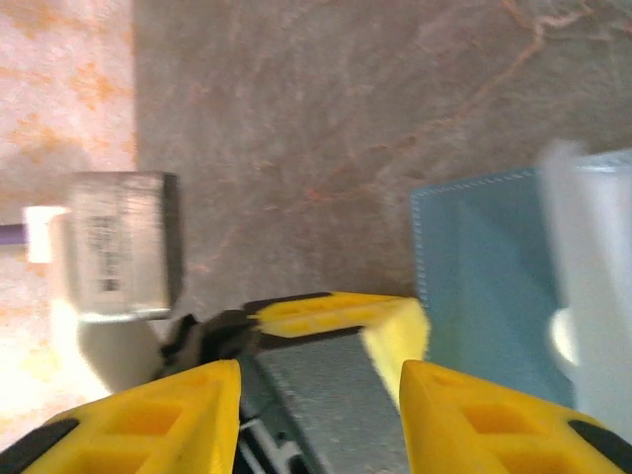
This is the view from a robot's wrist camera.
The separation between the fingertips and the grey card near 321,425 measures 4cm.
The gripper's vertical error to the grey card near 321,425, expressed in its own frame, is 4cm down.
